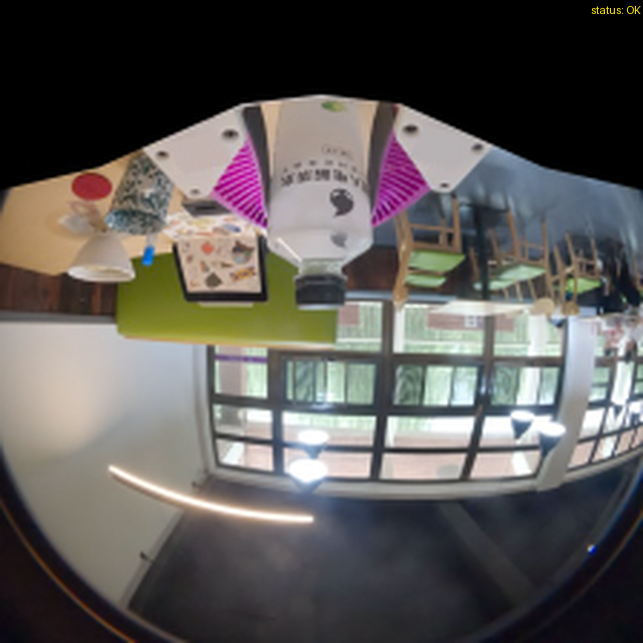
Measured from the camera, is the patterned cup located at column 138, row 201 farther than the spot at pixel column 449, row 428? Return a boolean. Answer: false
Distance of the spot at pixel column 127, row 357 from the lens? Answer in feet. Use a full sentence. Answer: The spot at pixel column 127, row 357 is at a depth of 5.2 feet.
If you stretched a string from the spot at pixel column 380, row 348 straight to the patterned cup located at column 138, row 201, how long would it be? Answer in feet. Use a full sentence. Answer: The straight-line distance between the spot at pixel column 380, row 348 and the patterned cup located at column 138, row 201 is 9.8 feet.
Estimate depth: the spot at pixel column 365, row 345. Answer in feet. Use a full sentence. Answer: The spot at pixel column 365, row 345 appears at a camera distance of 9.9 feet.
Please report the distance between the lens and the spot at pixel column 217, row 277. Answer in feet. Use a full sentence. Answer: The image puts the spot at pixel column 217, row 277 at a depth of 2.0 feet.
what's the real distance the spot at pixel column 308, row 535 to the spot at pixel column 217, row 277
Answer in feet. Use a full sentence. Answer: The distance from the spot at pixel column 308, row 535 to the spot at pixel column 217, row 277 is 9.6 feet.
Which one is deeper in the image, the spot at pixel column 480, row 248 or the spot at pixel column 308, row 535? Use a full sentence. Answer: Looking at the spot at pixel column 308, row 535 and the spot at pixel column 480, row 248, the one further back is the spot at pixel column 308, row 535.
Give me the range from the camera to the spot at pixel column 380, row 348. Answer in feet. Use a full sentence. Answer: The spot at pixel column 380, row 348 appears at a camera distance of 9.8 feet.
